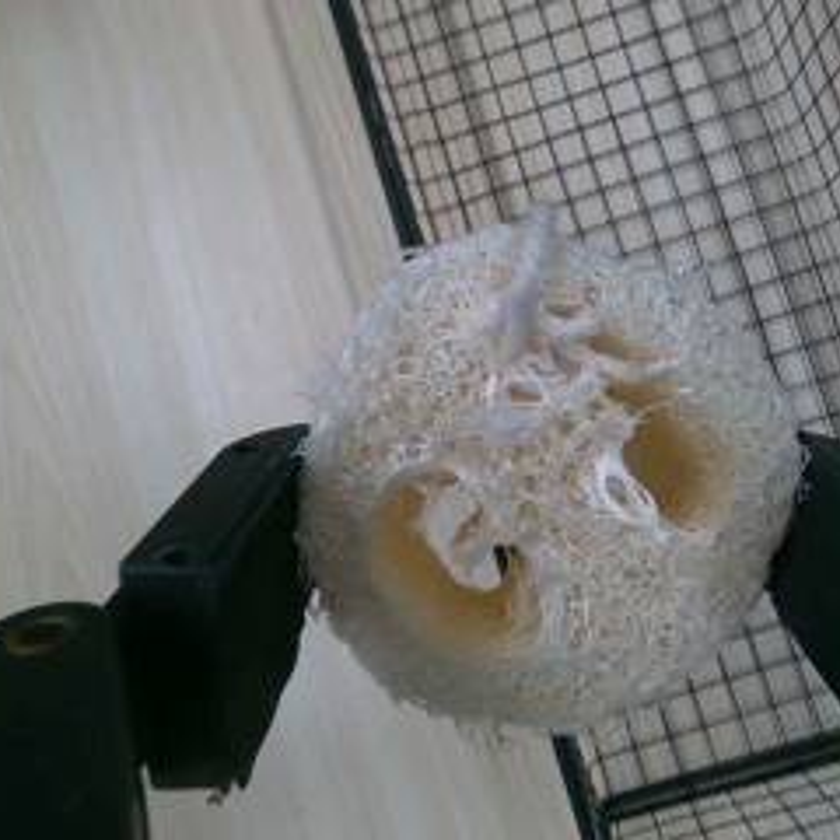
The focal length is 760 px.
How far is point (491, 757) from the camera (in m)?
0.276
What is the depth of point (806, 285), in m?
0.274
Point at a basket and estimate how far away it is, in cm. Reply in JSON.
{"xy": [722, 131], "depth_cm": 28.0}
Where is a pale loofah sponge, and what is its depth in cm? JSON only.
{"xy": [554, 456], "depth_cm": 7.5}
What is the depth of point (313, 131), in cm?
29.5
